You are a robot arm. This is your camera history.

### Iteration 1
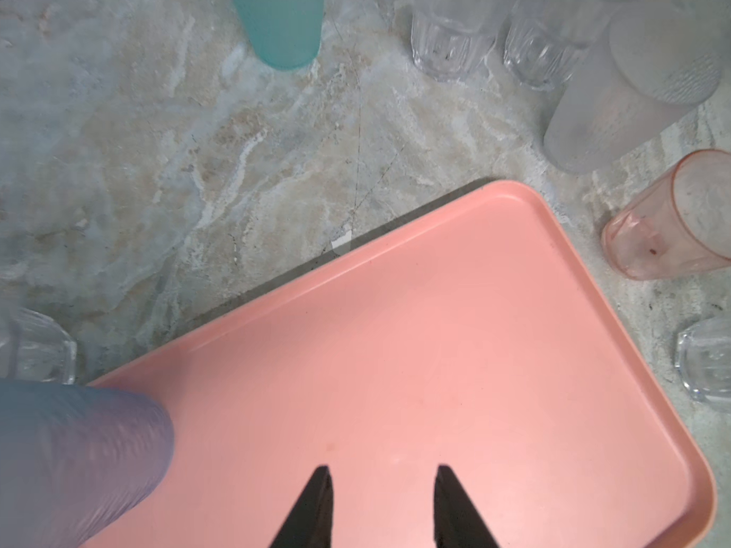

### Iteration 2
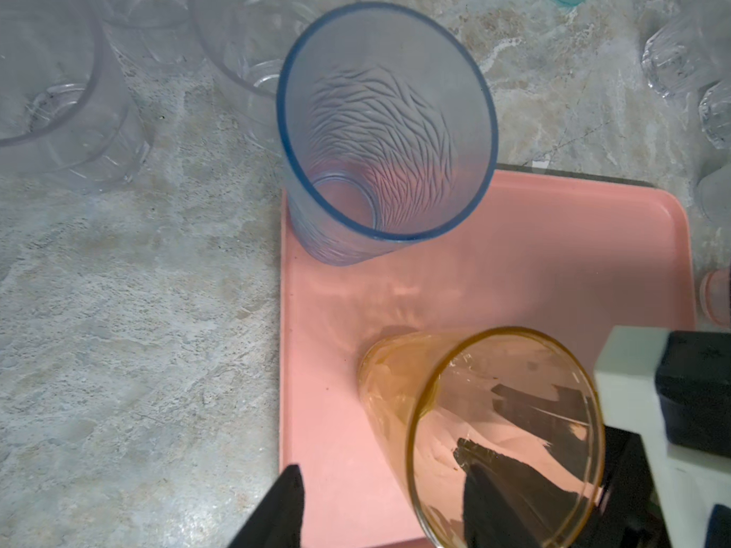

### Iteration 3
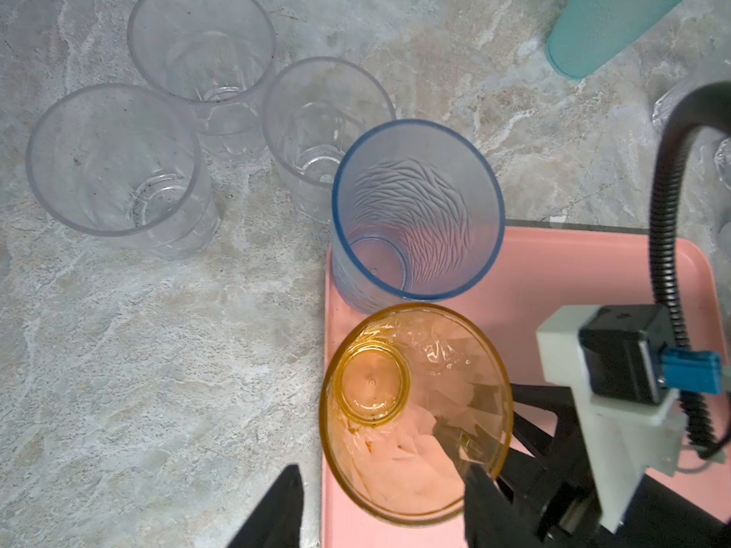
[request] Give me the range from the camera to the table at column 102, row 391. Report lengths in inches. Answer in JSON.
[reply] {"result_in": 10.2}
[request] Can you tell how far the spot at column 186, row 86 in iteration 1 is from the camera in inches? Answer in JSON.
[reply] {"result_in": 12.0}
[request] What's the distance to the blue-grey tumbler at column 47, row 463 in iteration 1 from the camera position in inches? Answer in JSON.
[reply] {"result_in": 5.1}
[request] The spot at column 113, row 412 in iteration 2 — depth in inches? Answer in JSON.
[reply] {"result_in": 8.8}
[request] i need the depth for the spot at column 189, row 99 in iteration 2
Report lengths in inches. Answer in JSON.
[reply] {"result_in": 9.8}
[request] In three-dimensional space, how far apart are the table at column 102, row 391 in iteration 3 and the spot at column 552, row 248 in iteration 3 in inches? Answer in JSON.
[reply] {"result_in": 14.9}
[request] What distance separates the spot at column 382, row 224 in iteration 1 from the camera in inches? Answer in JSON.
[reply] {"result_in": 11.1}
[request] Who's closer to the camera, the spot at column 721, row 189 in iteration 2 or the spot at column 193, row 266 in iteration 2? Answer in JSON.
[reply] {"result": "spot at column 193, row 266 in iteration 2"}
